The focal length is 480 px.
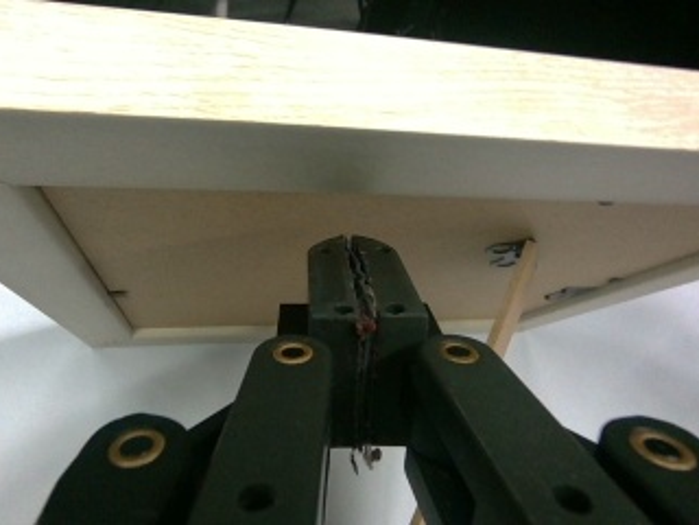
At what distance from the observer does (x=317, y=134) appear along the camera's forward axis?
78mm

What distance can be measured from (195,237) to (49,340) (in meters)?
0.164

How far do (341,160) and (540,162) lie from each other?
0.039m

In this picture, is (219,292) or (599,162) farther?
(219,292)

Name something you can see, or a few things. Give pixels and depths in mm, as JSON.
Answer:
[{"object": "backing board", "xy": [278, 257], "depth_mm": 149}]

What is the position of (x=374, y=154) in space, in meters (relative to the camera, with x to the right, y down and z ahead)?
(0.004, -0.019, 0.086)

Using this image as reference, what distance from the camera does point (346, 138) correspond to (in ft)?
0.265

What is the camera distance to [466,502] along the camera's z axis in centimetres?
6.5

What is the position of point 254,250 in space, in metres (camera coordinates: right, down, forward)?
(-0.028, -0.004, 0.137)

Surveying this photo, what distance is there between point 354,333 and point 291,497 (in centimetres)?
3.7

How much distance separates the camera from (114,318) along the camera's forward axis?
0.593 ft

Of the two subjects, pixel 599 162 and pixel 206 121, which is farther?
pixel 599 162

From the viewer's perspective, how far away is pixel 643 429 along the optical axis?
0.204 feet

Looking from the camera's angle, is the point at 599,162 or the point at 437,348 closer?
the point at 437,348

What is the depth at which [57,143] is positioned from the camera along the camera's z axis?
64 mm

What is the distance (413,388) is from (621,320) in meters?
0.308

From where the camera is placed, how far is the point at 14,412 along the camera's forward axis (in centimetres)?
19.9

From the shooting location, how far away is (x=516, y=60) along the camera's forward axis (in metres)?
0.095
